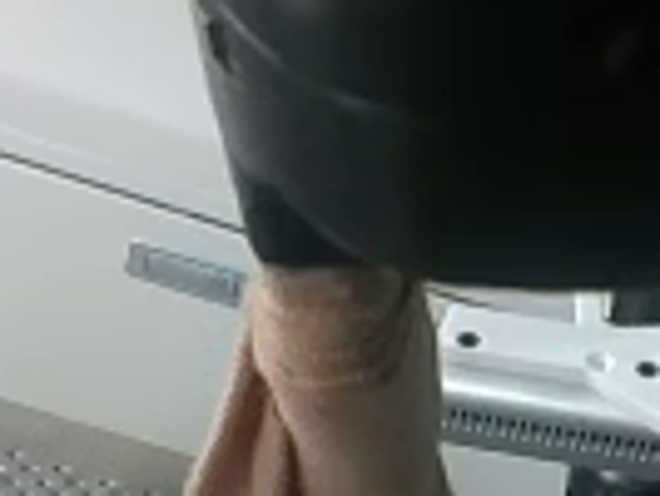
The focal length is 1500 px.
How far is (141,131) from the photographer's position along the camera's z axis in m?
1.278

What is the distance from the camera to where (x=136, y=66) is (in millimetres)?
1312

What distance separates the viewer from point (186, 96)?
4.269 feet

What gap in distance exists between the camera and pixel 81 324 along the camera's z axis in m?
1.188

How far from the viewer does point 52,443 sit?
70.1 cm

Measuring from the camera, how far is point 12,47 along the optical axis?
1339 mm
